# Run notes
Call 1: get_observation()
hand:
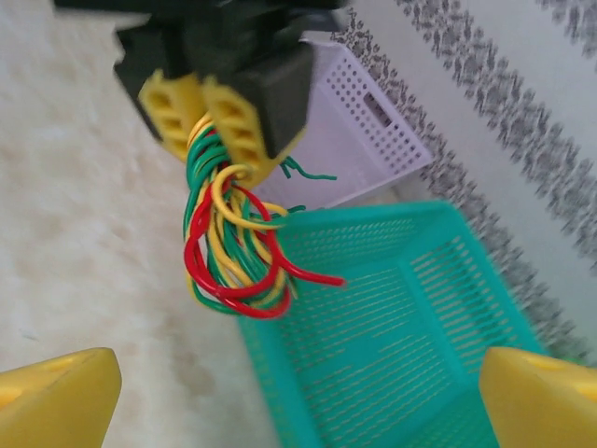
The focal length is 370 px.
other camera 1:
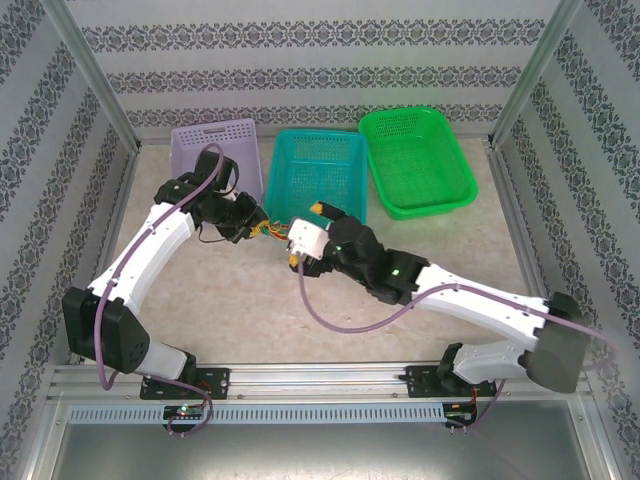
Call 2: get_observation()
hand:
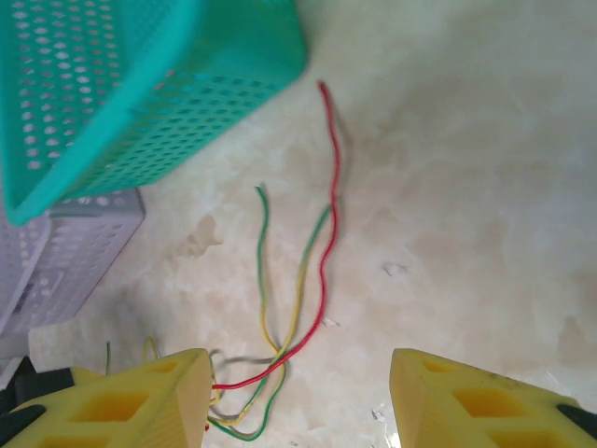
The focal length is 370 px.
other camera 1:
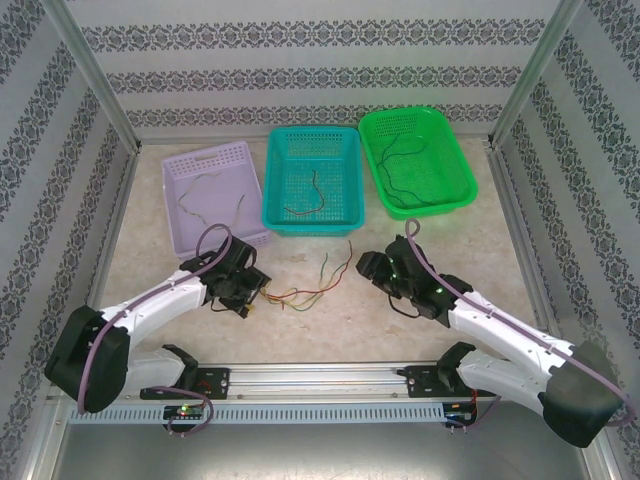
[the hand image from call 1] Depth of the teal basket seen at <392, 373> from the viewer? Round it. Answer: 42 cm
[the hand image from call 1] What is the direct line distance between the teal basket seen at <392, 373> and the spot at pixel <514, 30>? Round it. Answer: 48 cm
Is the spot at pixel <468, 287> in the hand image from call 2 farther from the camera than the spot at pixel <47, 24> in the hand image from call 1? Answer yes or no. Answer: no
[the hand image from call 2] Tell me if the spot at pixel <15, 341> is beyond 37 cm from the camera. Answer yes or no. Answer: yes
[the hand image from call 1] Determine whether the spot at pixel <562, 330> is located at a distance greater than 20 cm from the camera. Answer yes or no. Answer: yes
